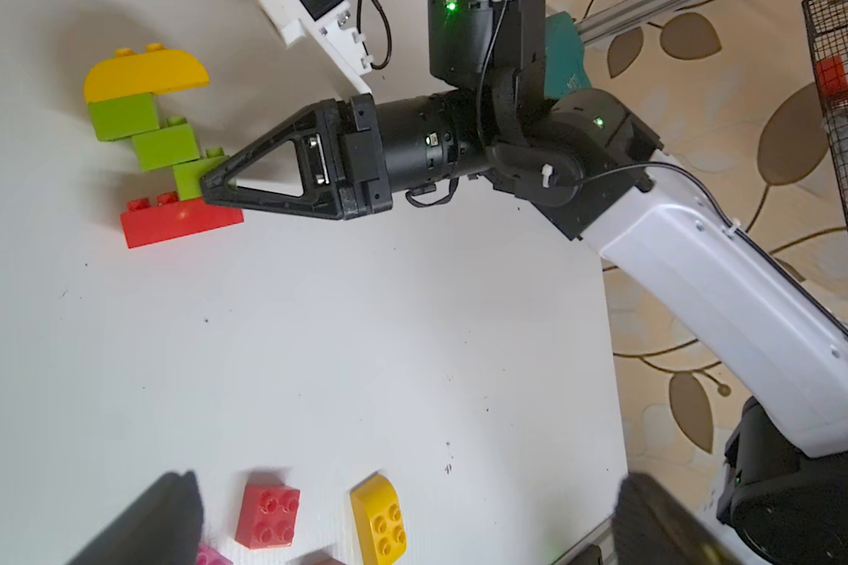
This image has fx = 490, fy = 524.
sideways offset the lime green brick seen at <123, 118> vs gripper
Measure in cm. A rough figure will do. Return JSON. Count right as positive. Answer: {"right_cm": -16}
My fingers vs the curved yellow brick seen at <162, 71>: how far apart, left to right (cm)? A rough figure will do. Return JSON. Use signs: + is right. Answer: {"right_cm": -15}
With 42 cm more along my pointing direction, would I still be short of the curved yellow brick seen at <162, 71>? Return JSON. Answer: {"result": false}
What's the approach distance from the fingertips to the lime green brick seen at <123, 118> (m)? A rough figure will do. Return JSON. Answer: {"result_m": 0.22}
